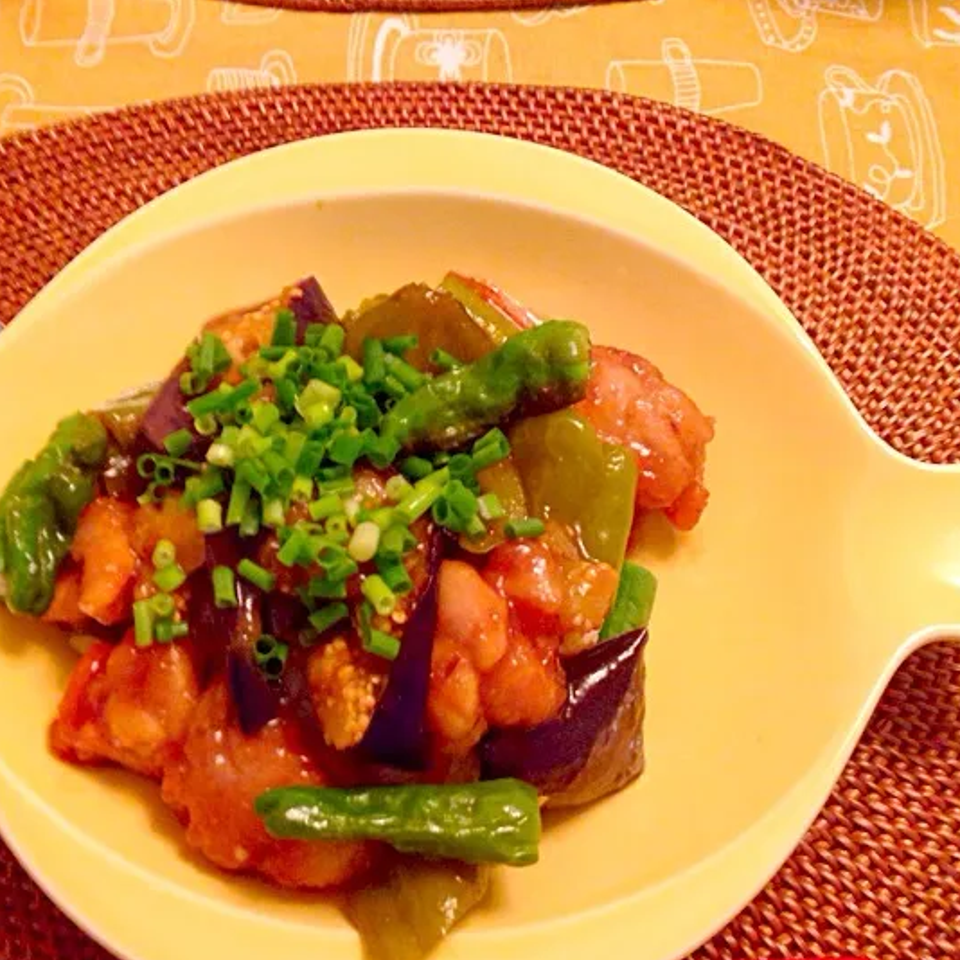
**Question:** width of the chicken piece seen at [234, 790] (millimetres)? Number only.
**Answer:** 43

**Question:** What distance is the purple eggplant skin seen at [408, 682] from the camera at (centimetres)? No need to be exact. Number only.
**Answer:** 35

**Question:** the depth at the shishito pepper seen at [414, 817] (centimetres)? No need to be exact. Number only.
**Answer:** 35

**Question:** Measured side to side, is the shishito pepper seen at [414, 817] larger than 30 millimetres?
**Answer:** No.

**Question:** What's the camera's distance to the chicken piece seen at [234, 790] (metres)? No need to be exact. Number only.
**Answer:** 0.36

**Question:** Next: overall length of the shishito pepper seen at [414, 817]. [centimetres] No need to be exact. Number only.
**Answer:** 6

